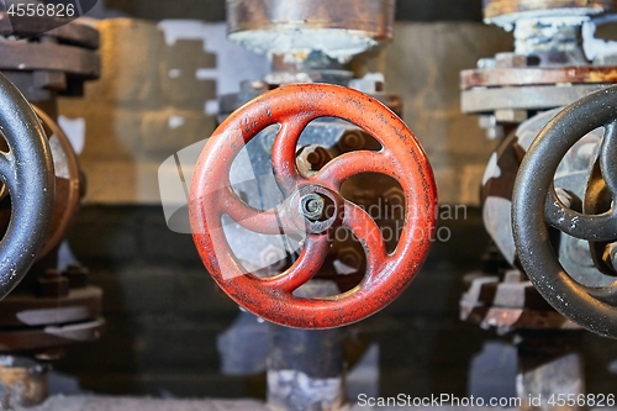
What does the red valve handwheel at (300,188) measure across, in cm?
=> Looks like 25.0 cm.
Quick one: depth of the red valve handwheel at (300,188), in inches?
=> The red valve handwheel at (300,188) sits about 46.3 in away.
